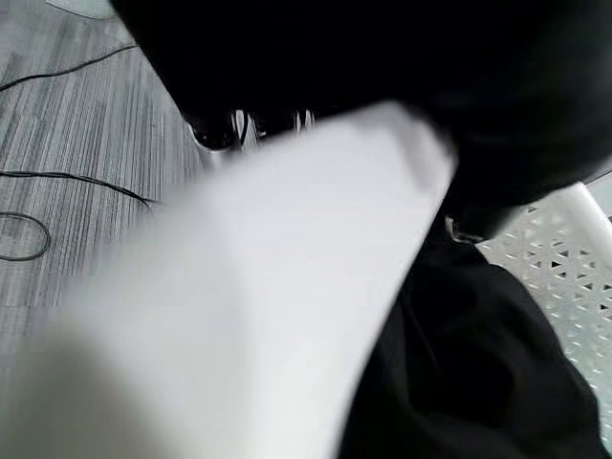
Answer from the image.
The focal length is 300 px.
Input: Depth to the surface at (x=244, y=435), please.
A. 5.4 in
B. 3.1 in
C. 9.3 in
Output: B.
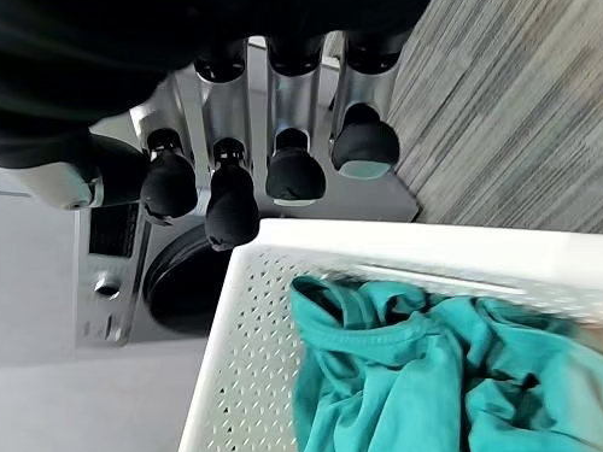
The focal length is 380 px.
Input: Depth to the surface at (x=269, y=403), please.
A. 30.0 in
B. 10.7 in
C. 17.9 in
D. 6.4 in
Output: B.
